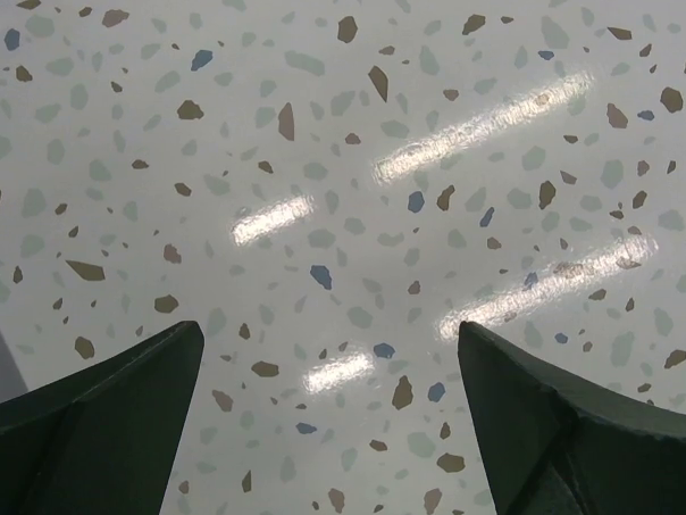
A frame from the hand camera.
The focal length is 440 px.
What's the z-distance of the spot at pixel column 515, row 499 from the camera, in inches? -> 3.9 in
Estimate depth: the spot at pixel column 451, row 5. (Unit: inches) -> 12.4 in
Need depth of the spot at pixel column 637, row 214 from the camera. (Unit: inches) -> 12.5 in
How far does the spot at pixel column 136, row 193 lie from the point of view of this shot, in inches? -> 13.4 in
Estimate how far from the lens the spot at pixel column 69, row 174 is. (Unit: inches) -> 13.4 in
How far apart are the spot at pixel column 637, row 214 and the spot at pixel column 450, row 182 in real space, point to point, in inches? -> 5.5 in
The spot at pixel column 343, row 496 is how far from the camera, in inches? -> 13.7 in
